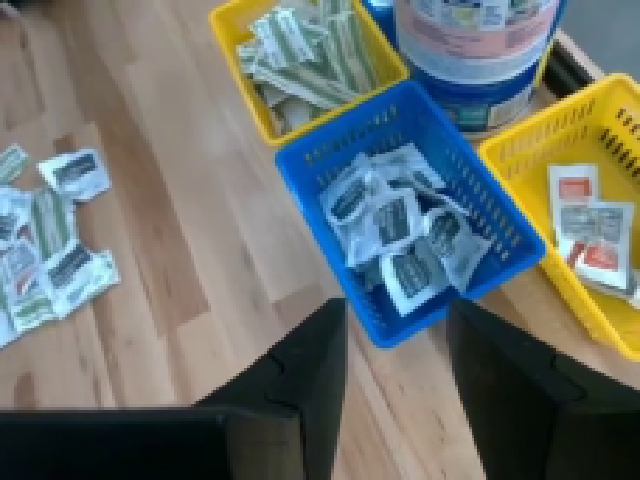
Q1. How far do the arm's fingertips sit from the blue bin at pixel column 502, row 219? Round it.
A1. ~18cm

